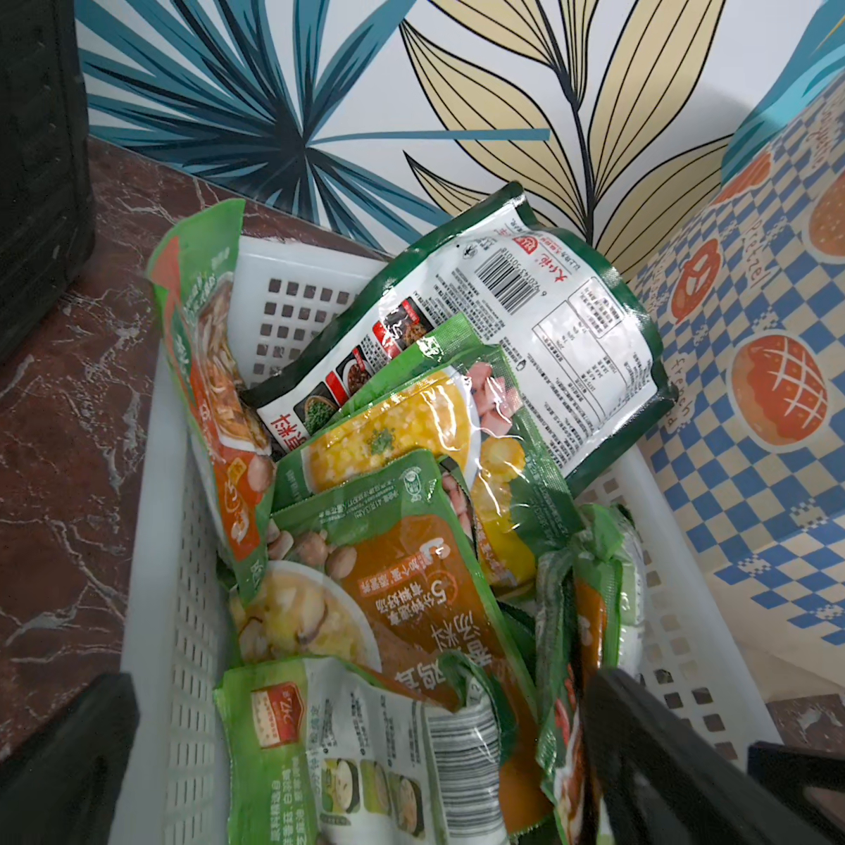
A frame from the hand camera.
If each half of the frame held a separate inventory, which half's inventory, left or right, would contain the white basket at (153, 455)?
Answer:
Left.
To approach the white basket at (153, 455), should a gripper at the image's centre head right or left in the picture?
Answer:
Left.
